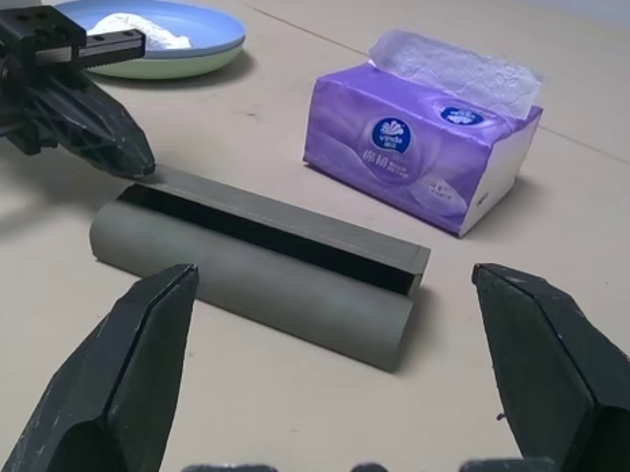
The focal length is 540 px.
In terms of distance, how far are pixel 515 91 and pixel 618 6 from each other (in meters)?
1.000

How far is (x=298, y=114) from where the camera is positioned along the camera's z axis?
451mm

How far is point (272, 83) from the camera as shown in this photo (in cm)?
50.4

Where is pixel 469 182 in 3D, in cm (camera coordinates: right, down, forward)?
(8.5, -3.0, 30.1)

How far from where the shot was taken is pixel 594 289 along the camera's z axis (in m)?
0.299

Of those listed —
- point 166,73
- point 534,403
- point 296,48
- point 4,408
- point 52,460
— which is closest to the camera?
point 52,460

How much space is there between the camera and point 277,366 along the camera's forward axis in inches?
8.61

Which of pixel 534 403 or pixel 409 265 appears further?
pixel 409 265

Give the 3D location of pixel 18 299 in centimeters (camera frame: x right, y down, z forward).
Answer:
(-13.1, 2.8, 22.6)

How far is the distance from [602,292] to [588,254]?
37 millimetres

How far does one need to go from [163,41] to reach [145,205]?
0.246m

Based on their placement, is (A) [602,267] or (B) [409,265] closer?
(B) [409,265]

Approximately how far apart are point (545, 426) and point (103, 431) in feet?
0.236

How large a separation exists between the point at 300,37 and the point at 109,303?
51.5 cm

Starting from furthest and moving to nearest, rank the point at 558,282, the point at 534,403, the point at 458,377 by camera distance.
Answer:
the point at 558,282 → the point at 458,377 → the point at 534,403

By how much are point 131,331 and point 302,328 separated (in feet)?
0.470

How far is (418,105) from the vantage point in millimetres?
317

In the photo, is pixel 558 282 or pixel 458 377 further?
pixel 558 282

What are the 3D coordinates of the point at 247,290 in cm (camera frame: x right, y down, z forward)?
(-3.0, 2.4, 23.5)

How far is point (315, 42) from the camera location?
64.6 cm

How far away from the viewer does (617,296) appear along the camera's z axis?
0.296 meters

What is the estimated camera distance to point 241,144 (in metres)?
0.388

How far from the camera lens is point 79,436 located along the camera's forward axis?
74 mm
